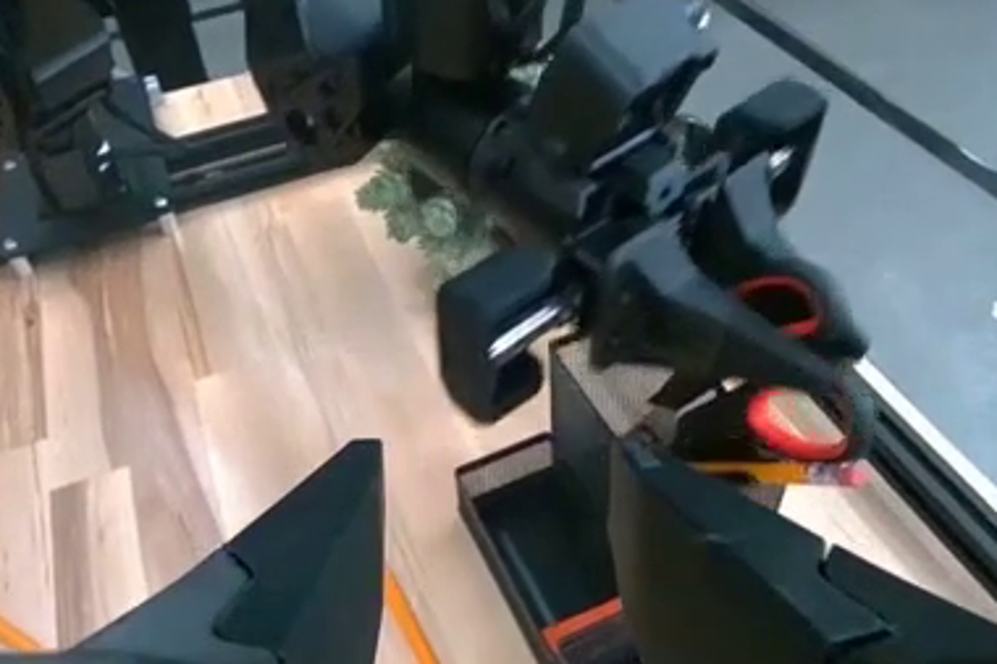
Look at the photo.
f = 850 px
Q1. how far forward along the tool axis is the scissors at 777,429 relative to the finger tips
In centimetres, please.
A1. Something like 17.6 centimeters.

Q2. Please give the horizontal and the vertical move that line up the jaws with the organizer at 531,518. In centimetres, please.
A2. 3.9 centimeters to the right and 17.7 centimeters down should do it.

Q3. Please say if the scissors at 777,429 is on the left or right of the tool.
A3. Right, judging by the image.

